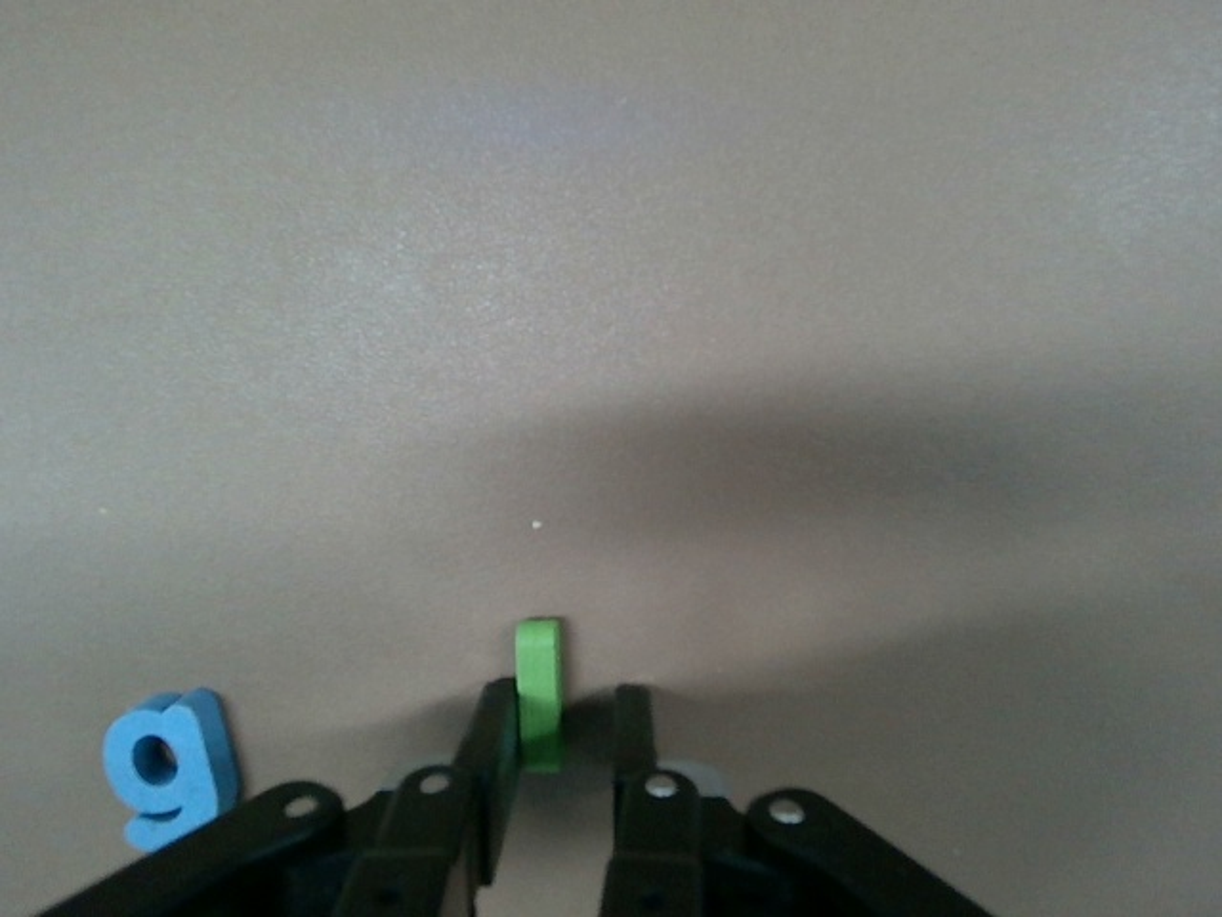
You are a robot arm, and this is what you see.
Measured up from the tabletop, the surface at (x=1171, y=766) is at 0 millimeters.
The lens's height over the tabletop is 151 millimeters.
